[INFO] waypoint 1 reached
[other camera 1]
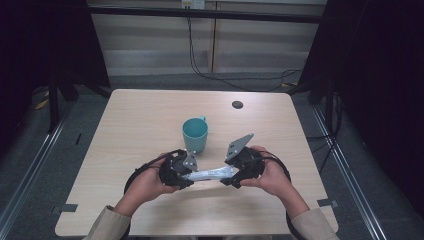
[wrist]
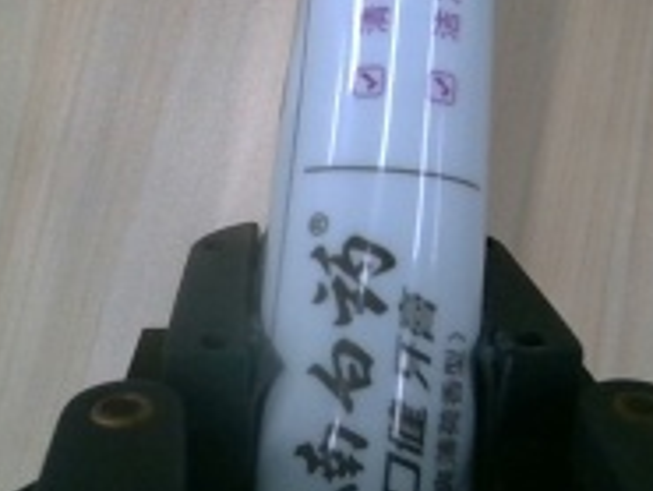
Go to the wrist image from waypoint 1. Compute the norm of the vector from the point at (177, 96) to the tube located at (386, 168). As the crow flies, the point at (177, 96) to the tube located at (386, 168) is 10.5 cm.
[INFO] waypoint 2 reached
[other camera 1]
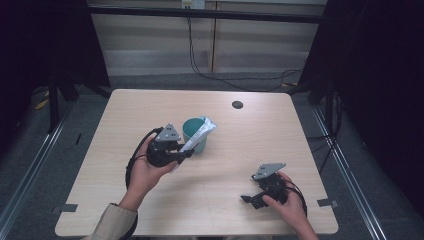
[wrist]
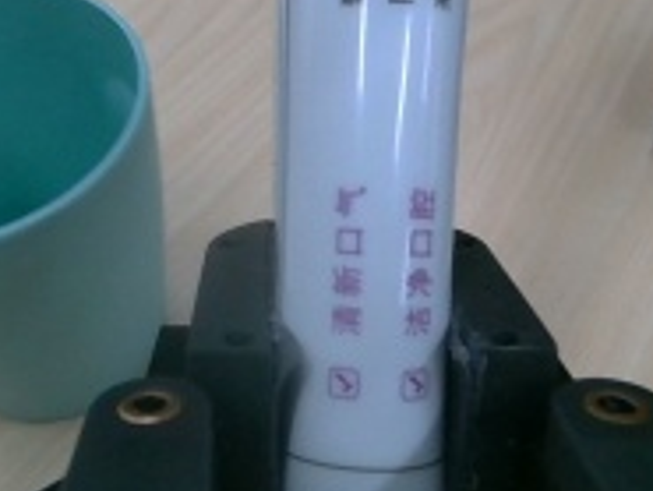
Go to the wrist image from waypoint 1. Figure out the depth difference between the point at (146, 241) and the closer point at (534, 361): Seen from the camera, the point at (146, 241) lies further off than the point at (534, 361) by about 9.1 cm.
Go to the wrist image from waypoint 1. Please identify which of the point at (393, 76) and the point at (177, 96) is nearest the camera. Between the point at (393, 76) and the point at (177, 96), the one closer to the camera is the point at (393, 76).
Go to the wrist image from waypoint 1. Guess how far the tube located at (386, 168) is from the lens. The distance between the lens and the tube located at (386, 168) is 7.8 cm.
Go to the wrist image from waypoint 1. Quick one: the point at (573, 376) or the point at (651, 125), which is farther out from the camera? Between the point at (651, 125) and the point at (573, 376), the one lying at greater depth is the point at (651, 125).
